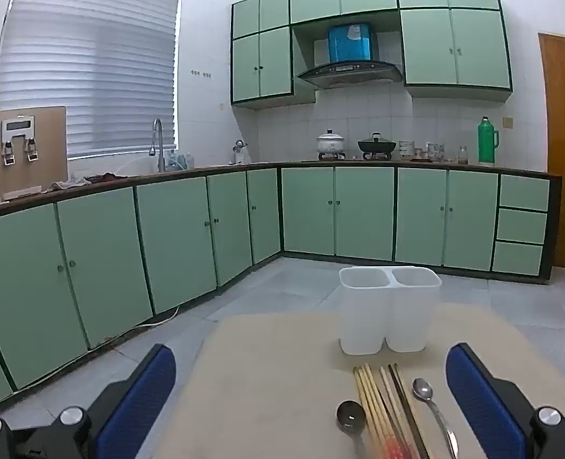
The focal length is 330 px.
The depth of the spot at pixel <272, 126> is 3.22 m.
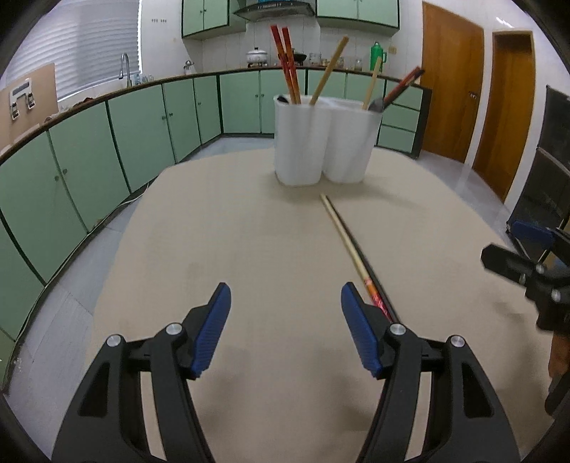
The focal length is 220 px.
The depth of the spot at pixel <355, 212> is 0.27 m.
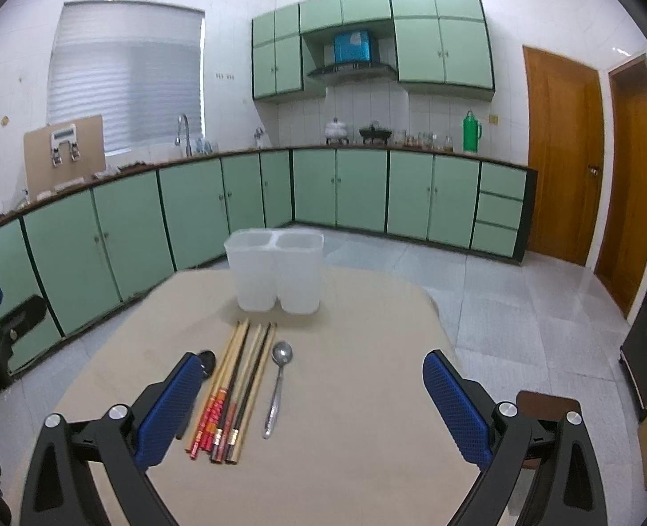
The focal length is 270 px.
The depth of the spot at pixel <321, 52> is 2.31 m.
